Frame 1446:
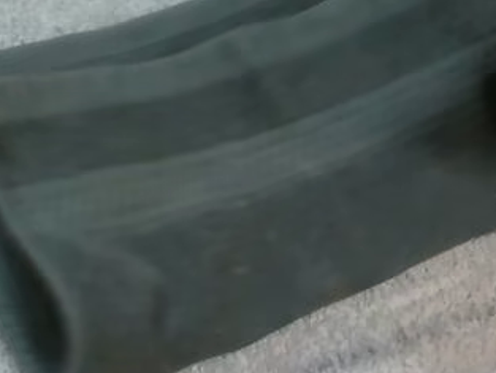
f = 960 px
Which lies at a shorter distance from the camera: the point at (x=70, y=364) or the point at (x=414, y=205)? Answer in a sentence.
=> The point at (x=70, y=364) is closer to the camera.
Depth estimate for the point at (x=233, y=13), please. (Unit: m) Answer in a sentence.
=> The point at (x=233, y=13) sits about 0.387 m away.
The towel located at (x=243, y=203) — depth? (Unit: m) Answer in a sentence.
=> That's 0.354 m.
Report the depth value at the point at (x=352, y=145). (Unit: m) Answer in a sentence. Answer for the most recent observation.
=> That's 0.392 m.
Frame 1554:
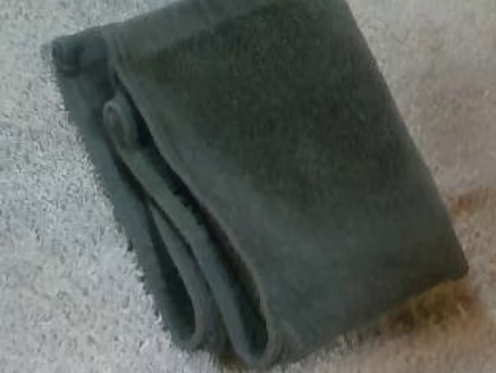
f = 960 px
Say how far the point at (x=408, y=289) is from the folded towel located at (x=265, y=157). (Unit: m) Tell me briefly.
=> About 0.074 m, straight-line.
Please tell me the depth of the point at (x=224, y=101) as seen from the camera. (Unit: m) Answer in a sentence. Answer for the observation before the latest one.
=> The camera is 0.367 m from the point at (x=224, y=101).
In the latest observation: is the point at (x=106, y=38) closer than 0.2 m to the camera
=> no
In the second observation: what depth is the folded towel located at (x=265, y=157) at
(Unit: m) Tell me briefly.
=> Approximately 0.341 m.
